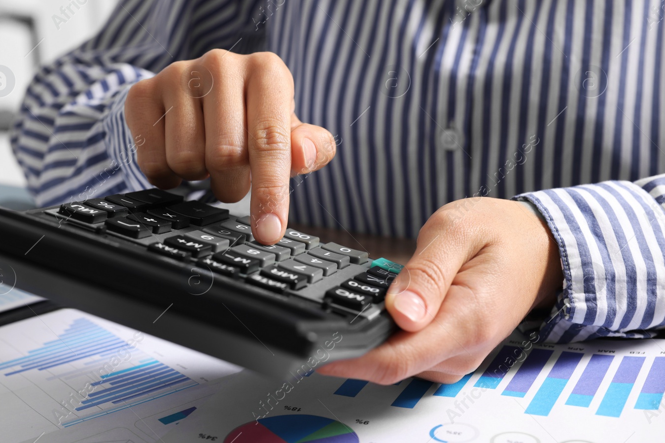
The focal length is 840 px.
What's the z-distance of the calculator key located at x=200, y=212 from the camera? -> About 14.0 inches
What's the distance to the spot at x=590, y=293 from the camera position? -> About 13.2 inches
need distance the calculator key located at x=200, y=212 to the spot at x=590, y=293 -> About 6.4 inches
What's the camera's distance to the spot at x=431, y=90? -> About 19.9 inches
